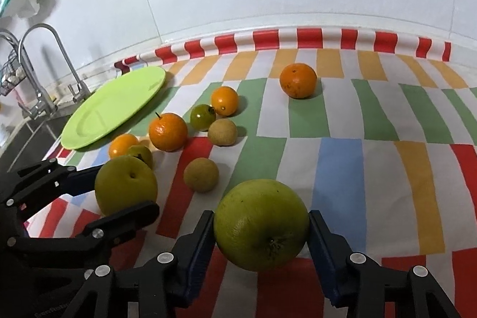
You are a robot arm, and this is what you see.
What gripper opening do I need for the large round green fruit? about 45 millimetres
How far is the striped cloth located at (x=337, y=167) to the pear located at (x=126, y=185)? about 158 millimetres
Please determine how far apart the large round green fruit located at (x=262, y=225) and the lone orange located at (x=298, y=80) are. about 178 millimetres
